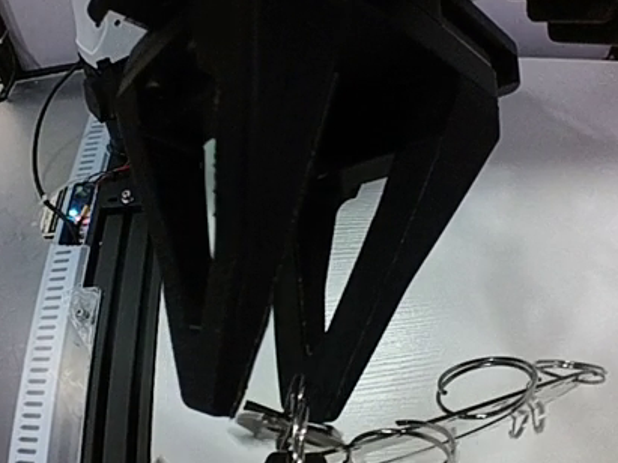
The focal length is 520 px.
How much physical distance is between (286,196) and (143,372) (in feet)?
1.231

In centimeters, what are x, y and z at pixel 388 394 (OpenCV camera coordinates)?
(6.4, 13.1, 39.6)

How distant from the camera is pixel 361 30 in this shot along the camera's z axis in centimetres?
8.6

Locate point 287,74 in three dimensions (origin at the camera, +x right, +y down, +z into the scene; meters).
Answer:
(-0.003, -0.024, 0.077)

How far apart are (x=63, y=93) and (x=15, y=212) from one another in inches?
8.91

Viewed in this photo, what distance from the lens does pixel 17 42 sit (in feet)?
2.172

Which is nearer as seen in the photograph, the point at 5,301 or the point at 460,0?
the point at 460,0

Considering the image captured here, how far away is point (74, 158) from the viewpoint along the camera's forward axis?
1.902 feet

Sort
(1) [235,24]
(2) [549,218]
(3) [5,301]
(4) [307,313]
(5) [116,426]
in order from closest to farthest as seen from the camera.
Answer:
(1) [235,24]
(4) [307,313]
(5) [116,426]
(3) [5,301]
(2) [549,218]

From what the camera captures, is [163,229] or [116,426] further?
[116,426]

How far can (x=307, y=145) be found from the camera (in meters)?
0.082

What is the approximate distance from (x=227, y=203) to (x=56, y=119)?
65.1 cm

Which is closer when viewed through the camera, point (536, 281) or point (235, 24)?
point (235, 24)

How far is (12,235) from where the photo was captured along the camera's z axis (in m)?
0.504

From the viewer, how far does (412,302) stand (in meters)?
0.449

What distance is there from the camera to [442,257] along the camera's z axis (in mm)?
478

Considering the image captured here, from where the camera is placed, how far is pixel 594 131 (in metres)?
0.594

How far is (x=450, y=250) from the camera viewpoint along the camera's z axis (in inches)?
19.00

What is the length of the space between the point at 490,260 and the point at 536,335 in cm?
8.8

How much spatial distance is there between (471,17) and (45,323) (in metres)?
0.456

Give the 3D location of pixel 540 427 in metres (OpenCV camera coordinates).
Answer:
(0.188, 0.160, 0.369)

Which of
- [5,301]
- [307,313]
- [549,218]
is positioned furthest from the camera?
[549,218]

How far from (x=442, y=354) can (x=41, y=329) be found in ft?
1.190
